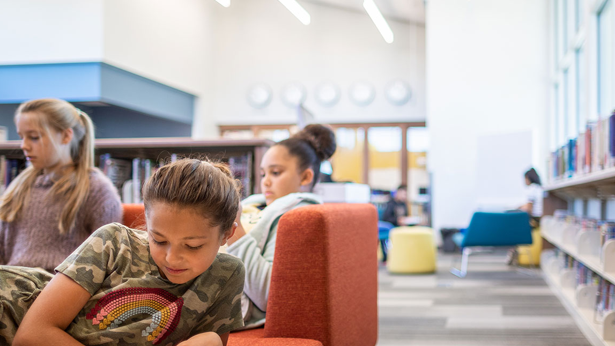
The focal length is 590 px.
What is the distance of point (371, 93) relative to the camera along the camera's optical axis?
34.3 ft

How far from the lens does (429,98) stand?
8.33 meters

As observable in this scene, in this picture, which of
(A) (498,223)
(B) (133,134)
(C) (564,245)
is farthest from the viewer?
(B) (133,134)

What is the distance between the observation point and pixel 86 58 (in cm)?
738

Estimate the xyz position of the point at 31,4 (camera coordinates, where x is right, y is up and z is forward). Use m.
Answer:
(-3.52, 2.14, 7.58)

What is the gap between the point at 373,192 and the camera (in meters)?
10.3

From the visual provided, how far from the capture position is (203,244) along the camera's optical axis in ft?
3.59

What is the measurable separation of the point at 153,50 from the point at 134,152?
6.10 m

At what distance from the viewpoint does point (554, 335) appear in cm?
330

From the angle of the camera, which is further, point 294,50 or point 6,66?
point 294,50

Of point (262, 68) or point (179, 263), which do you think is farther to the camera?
point (262, 68)

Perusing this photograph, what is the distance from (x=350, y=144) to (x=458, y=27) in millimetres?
3143

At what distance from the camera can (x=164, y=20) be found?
9034 mm

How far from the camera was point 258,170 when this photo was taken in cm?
282

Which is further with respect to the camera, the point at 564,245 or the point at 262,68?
the point at 262,68

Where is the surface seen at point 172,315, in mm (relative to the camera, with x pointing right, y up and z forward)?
(-265, -281, 1160)

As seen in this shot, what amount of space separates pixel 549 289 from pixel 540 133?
3659 millimetres

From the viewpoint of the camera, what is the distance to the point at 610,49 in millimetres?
4530

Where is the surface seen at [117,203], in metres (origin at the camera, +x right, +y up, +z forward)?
(-0.64, -0.10, 2.01)

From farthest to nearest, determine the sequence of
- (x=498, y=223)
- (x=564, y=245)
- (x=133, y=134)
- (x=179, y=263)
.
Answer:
(x=133, y=134) > (x=498, y=223) > (x=564, y=245) > (x=179, y=263)

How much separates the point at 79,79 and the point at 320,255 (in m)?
6.79

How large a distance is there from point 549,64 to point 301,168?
686 centimetres

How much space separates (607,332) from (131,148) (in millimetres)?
2416
